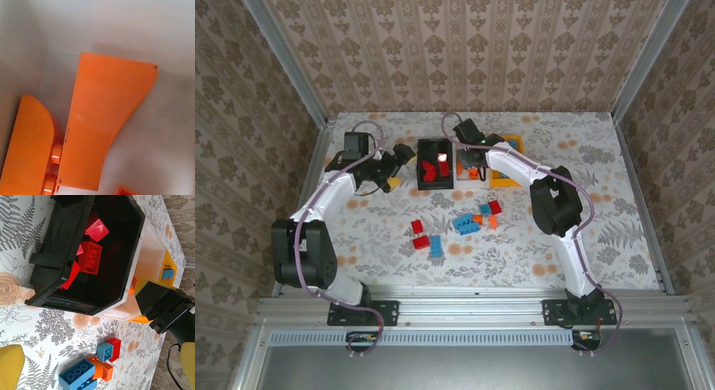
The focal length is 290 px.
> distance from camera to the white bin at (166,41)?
Maybe 131 mm.
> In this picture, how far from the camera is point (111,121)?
Approximately 131 mm.
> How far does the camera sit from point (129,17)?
Its depth is about 118 mm.
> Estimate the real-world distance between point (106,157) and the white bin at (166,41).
About 70 mm.
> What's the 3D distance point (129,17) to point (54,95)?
Just about 66 mm.
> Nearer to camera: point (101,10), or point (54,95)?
Point (101,10) is in front.
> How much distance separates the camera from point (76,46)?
Its depth is about 159 mm.
